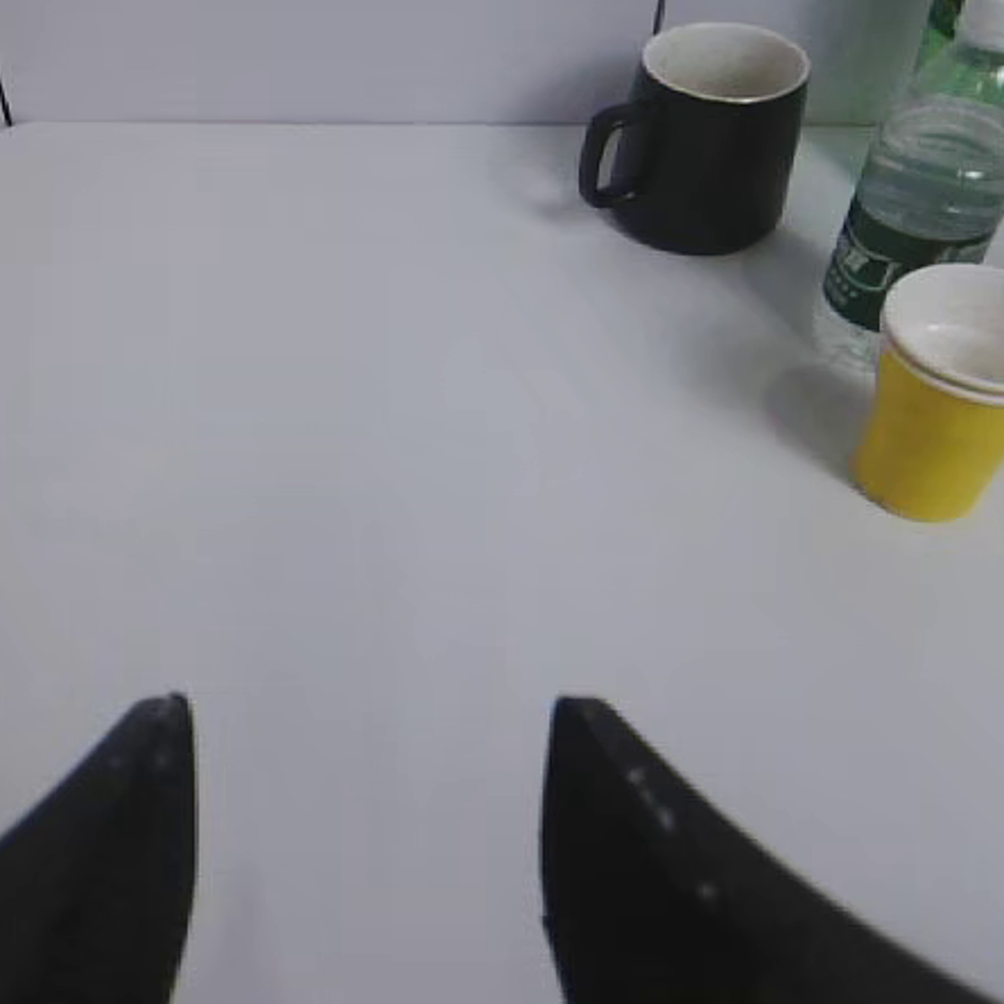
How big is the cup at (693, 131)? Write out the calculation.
Actual size ≈ 11.6 cm
Opposite edges: (666, 250), (718, 23)
Apparent size = √((718 - 666)² + (250 - 23)²) = 233 px
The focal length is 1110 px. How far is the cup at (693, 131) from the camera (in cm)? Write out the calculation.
Distance from the camera = focal length · actual size / apparent size = 1110 · 11.6 / 233 = 55.3 cm
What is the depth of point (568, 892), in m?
0.108
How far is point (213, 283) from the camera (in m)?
0.578
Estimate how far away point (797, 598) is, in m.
0.428
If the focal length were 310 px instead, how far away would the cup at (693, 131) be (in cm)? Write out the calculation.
Distance from the camera = focal length · actual size / apparent size = 310 · 11.6 / 233 = 15.4 cm
